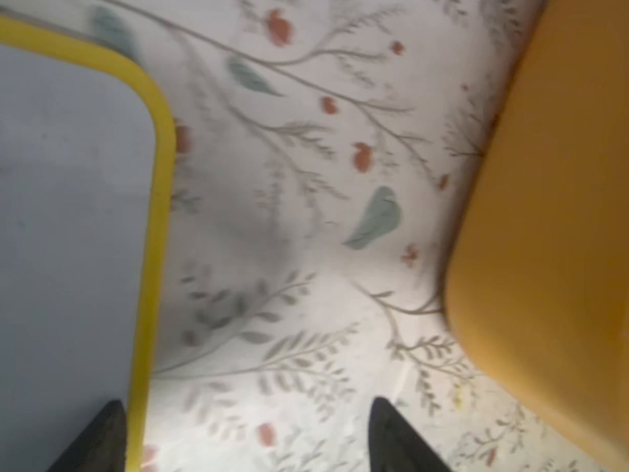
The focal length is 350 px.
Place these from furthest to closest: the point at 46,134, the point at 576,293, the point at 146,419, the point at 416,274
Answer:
the point at 416,274, the point at 576,293, the point at 146,419, the point at 46,134

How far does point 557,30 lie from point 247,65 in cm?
15.4

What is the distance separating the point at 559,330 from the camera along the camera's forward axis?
13.0cm

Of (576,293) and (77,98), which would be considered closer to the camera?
(77,98)

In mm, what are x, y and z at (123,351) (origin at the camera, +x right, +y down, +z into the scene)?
(-55, 31, 92)

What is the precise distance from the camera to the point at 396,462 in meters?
0.08

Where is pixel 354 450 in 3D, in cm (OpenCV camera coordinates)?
(1.5, 8.4, 15.5)

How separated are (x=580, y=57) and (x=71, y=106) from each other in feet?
0.62

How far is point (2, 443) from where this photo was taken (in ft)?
0.25

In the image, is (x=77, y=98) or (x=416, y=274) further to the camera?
(x=416, y=274)

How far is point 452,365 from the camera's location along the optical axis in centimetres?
19.4

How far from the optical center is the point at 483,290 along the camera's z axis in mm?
157

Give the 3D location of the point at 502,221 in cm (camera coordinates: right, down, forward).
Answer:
(7.3, -0.6, 15.8)

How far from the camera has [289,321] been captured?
129 mm

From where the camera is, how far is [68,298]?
0.08 meters

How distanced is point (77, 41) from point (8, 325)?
70 millimetres

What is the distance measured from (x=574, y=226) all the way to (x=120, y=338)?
5.87 inches

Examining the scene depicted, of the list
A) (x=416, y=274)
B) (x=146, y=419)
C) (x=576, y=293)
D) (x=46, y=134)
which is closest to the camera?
(x=46, y=134)

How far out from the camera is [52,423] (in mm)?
83

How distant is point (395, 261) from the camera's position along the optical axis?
16.1 centimetres

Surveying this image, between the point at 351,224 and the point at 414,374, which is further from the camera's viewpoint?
the point at 414,374

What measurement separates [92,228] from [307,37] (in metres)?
0.09

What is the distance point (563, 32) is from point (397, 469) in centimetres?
18.7
